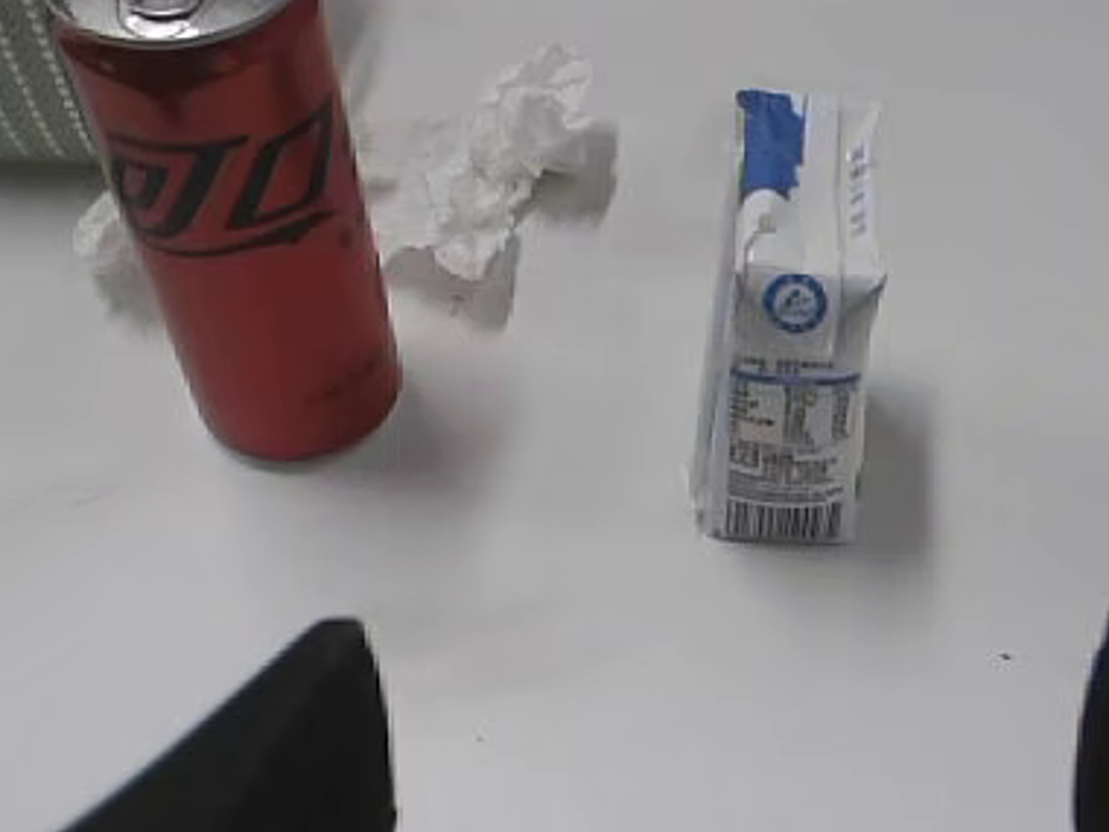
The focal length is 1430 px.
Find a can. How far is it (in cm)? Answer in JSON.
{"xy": [185, 10], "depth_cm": 29.3}
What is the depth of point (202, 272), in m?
0.335
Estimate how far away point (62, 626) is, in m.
0.359
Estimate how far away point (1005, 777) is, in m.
0.349
